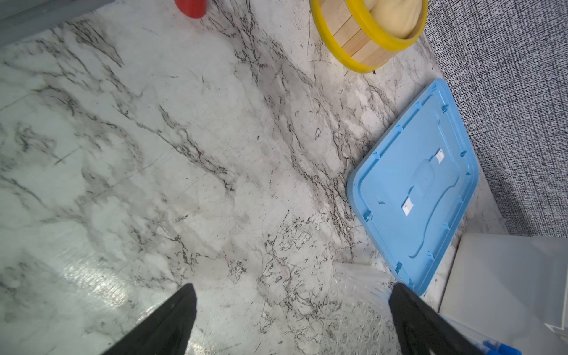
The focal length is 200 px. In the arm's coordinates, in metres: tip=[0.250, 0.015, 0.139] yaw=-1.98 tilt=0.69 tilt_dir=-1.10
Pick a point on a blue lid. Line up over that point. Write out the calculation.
Blue lid: pixel (413, 182)
Going straight down, the gripper lands at: (231, 238)
Error right in the image ≈ 0.311 m
Error up in the image ≈ 0.061 m
Image right, in the arm's axes = (cos(yaw), sin(yaw)) = (cos(-1.98), sin(-1.98)) = (-0.398, -0.917)
Image up, in the arm's axes = (-sin(yaw), cos(yaw)) = (0.917, -0.398)
Move = error right · image right + error up · image up = 0.311 · (-0.398, -0.917) + 0.061 · (0.917, -0.398) = (-0.068, -0.309) m
New position = tip + move = (0.250, 0.015) + (-0.068, -0.309) = (0.182, -0.294) m
Length of the move = √((-0.068)² + (-0.309)²) = 0.316 m
Lined up before the move (within 0.02 m)? 0.316 ≥ 0.02, so no
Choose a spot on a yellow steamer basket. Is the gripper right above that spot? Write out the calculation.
Yellow steamer basket: pixel (361, 46)
Going straight down, the gripper lands at: (231, 238)
Error right in the image ≈ 0.156 m
Error up in the image ≈ 0.225 m
Image right, in the arm's axes = (cos(yaw), sin(yaw)) = (cos(-1.98), sin(-1.98)) = (-0.398, -0.917)
Image up, in the arm's axes = (-sin(yaw), cos(yaw)) = (0.917, -0.398)
Move = error right · image right + error up · image up = 0.156 · (-0.398, -0.917) + 0.225 · (0.917, -0.398) = (0.144, -0.233) m
New position = tip + move = (0.250, 0.015) + (0.144, -0.233) = (0.394, -0.218) m
Length of the move = √(0.144² + (-0.233)²) = 0.274 m
Lined up (within 0.02 m)? 0.274 ≥ 0.02, so no
